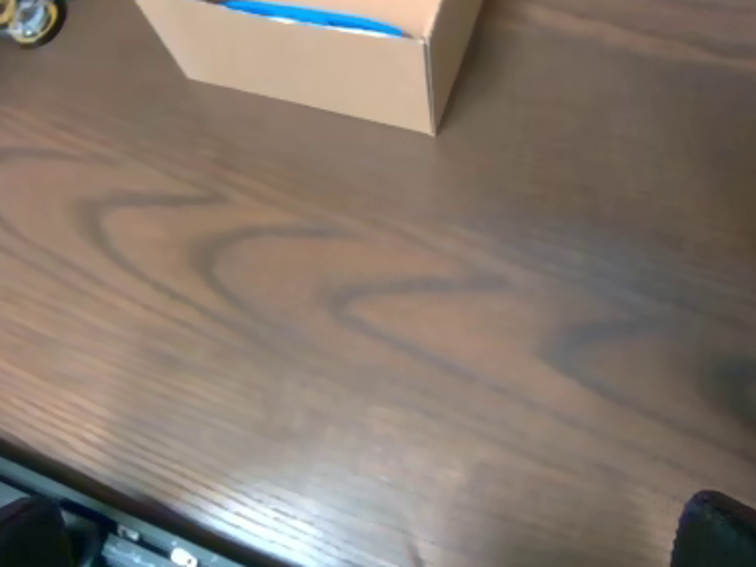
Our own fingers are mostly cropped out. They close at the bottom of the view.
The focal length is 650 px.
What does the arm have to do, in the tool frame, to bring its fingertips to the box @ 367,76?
Left: 0.1 centimetres, up: 3.5 centimetres, forward: 34.2 centimetres.

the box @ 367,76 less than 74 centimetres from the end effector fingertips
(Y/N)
Y.

